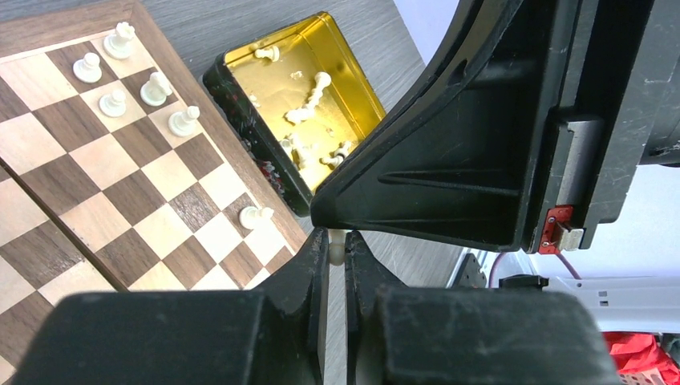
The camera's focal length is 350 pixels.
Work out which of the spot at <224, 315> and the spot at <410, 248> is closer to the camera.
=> It looks like the spot at <224, 315> is nearer.
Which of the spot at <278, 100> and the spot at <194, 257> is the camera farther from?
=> The spot at <278, 100> is further.
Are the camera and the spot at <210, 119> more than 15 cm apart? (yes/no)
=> Yes
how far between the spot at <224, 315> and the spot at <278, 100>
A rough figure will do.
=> Approximately 37 cm.
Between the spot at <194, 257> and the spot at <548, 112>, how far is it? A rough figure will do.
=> My estimate is 25 cm.
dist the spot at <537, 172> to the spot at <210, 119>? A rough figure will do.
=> Roughly 26 cm in a straight line.
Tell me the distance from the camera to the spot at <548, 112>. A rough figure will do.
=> Its depth is about 10 cm.
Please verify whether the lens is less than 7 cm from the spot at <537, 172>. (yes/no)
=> No
